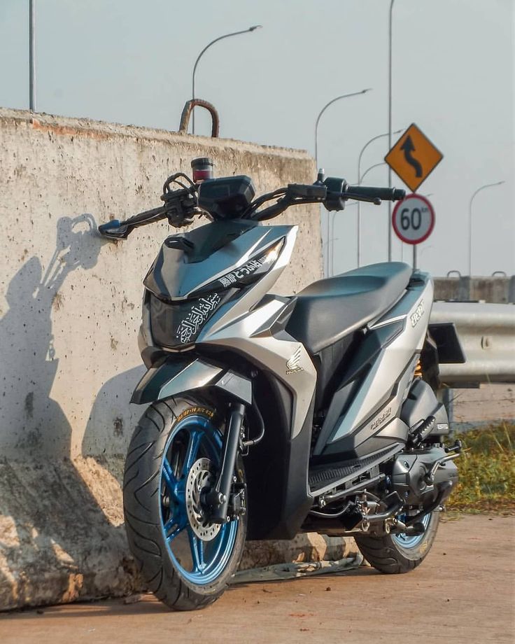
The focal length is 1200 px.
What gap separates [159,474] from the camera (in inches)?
155

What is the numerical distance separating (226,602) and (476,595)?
3.18 feet

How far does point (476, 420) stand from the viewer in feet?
38.2

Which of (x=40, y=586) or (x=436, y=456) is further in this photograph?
(x=436, y=456)

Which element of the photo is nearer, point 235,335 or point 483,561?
point 235,335

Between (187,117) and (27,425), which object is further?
(187,117)

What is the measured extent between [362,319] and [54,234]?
1.30 m

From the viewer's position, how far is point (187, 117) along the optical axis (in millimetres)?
5707

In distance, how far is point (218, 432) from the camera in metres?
4.26

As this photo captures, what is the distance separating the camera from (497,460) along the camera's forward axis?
7941 millimetres

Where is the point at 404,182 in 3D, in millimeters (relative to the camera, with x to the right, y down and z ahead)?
(1942, -1840, 15852)

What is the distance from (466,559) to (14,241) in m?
2.45

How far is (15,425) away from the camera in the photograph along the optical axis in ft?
15.4

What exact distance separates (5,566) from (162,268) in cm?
118

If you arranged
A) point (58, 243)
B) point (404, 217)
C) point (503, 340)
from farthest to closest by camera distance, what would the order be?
point (404, 217), point (503, 340), point (58, 243)

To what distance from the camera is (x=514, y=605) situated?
4422 mm

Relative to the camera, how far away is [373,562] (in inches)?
207

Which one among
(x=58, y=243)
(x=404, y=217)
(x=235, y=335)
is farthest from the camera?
(x=404, y=217)

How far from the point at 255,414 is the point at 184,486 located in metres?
0.42

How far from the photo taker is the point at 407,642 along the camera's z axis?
382cm

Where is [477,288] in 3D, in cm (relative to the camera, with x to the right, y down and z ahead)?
(682, -103, 3725)

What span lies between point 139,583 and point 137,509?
0.86 m

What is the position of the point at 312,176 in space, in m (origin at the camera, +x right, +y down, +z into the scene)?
(0.29, -0.77, 6.32)
